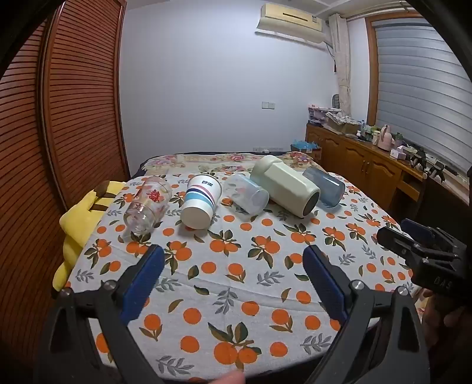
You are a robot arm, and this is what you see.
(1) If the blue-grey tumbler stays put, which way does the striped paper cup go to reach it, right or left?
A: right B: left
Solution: A
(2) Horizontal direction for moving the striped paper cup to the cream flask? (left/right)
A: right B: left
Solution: A
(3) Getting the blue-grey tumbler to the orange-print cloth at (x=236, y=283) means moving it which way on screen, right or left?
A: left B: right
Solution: A
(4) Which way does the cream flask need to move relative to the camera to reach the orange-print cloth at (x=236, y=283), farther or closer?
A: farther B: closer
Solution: B
